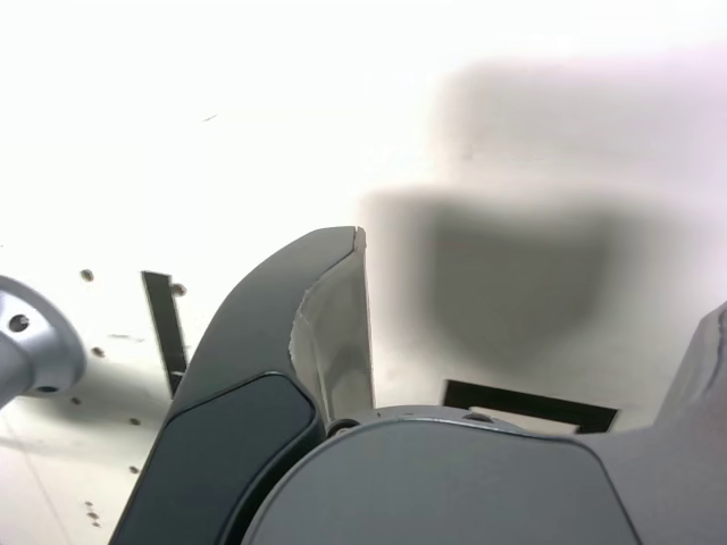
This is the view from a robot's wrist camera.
Along the depth axis, the spot at pixel <97, 149> lies beyond the spot at pixel <527, 21> by 67 millimetres.
Seen from the camera, the spot at pixel <199, 215> lies at a depth of 241 millimetres.
The distance from the camera to the spot at pixel <588, 399> is 248 millimetres.
